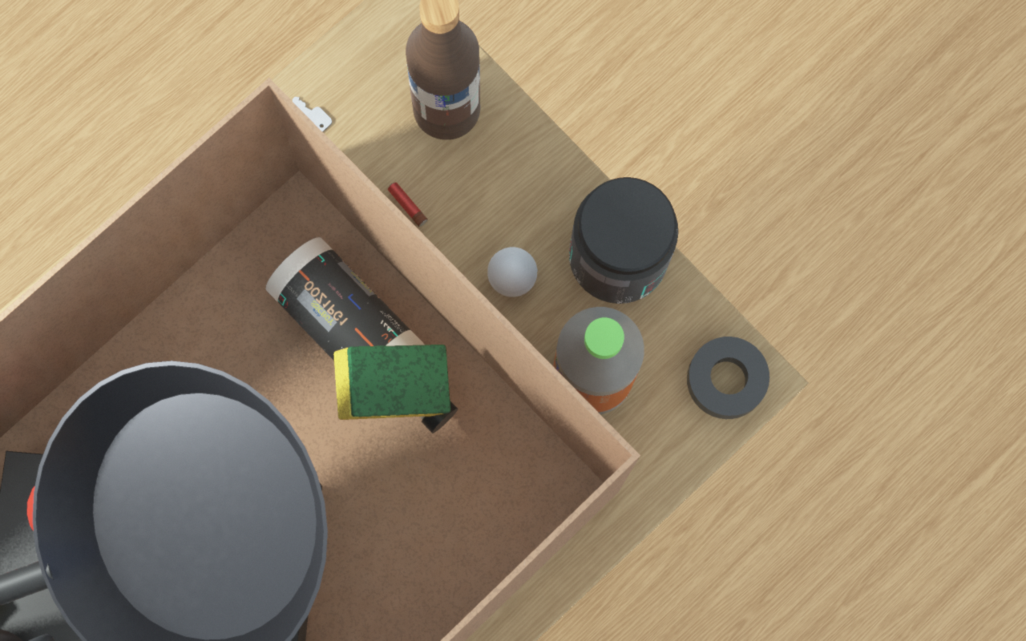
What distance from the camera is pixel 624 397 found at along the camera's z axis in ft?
4.838

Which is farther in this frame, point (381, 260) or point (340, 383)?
point (381, 260)

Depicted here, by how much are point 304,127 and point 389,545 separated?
1.195ft

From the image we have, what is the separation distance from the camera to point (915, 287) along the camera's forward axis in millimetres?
2463

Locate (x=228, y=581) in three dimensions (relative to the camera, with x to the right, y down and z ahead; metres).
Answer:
(-0.212, 0.195, 1.313)

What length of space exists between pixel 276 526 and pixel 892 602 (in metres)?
1.291

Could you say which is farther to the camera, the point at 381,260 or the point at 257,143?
the point at 381,260

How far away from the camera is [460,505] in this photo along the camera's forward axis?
4.861ft

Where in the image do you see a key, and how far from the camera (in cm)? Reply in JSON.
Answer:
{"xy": [314, 114], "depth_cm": 155.3}

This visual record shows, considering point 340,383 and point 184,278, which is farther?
point 184,278

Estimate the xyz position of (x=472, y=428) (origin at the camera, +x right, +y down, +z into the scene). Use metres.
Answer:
(-0.034, 0.092, 1.496)

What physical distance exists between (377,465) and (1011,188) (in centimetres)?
133.8

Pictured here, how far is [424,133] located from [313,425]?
0.911 ft

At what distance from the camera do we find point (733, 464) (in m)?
2.406

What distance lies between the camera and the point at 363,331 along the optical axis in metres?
1.447

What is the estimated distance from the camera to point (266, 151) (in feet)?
4.730

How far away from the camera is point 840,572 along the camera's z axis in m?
2.376

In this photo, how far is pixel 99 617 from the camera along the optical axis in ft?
4.335

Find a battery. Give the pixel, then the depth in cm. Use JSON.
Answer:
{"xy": [407, 204], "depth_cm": 153.0}
